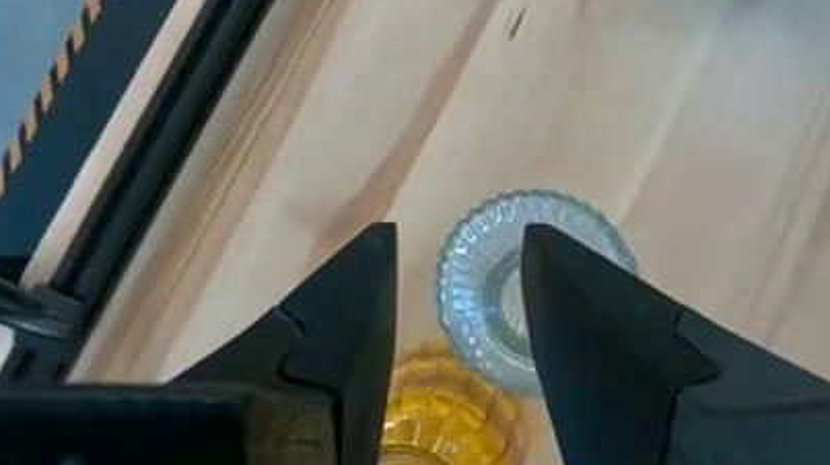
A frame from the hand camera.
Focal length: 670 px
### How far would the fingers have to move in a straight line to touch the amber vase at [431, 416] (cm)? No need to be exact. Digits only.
9

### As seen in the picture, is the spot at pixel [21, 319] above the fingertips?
no

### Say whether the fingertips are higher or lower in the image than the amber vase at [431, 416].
higher

